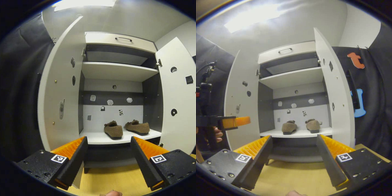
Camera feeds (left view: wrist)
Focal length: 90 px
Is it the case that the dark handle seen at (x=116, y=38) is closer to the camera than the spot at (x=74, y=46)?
No.
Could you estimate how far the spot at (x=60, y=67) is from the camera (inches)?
7.1 in.
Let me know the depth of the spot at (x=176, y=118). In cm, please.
27.0 cm.
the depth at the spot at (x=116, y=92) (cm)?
64.7 cm.
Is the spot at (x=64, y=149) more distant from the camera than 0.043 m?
Yes.
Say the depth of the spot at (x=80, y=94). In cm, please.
53.6 cm.
